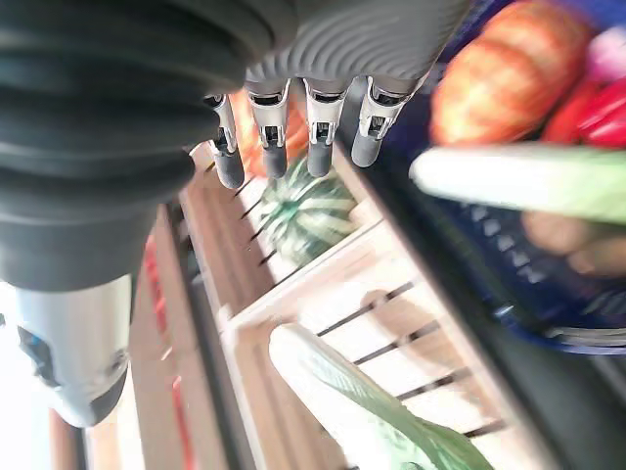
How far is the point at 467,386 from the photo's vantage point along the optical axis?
0.46 metres

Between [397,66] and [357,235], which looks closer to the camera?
[397,66]

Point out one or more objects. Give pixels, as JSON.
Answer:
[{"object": "striped melon", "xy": [308, 217]}]

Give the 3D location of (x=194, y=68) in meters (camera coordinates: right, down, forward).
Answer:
(-0.017, -0.030, 0.051)

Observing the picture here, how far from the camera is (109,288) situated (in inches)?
2.40

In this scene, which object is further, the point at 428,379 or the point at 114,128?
the point at 428,379

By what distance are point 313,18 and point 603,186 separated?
44.1cm

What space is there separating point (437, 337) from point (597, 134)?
33.6 centimetres

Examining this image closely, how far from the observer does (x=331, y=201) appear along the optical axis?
48.2cm

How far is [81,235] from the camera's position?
51 millimetres

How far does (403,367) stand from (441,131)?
0.38 metres

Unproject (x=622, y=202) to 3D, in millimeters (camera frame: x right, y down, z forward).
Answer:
(362, -52, 339)

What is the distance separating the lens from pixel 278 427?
532mm

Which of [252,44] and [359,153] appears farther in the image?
[359,153]

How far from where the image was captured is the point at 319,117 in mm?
149

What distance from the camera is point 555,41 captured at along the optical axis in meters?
0.35

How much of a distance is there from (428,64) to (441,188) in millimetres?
407

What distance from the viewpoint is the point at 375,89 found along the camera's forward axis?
0.402 feet
